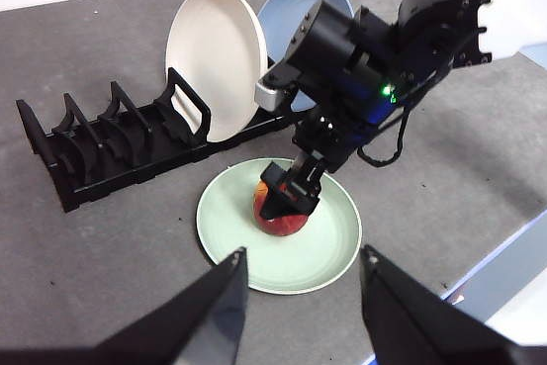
Is the apple @ (279, 220) right or left of the gripper's fingertips from this viewpoint?
left
Which way across the photo must the long black rack @ (101, 144) be dragged so that it reaches the green plate @ (327, 249)? Answer right or left.
right
For the long black rack @ (101, 144) to reach the green plate @ (327, 249), which vertical direction in the image does it need to move?
down
